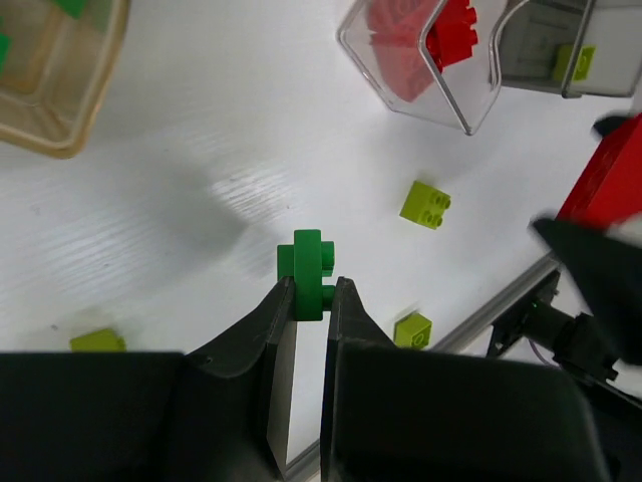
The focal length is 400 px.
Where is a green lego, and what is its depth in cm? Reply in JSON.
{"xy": [426, 205], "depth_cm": 31.5}
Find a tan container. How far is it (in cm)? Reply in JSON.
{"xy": [61, 59], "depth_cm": 15.1}
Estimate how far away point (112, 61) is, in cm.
11.0
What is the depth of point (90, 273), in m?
0.191
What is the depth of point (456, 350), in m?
0.508
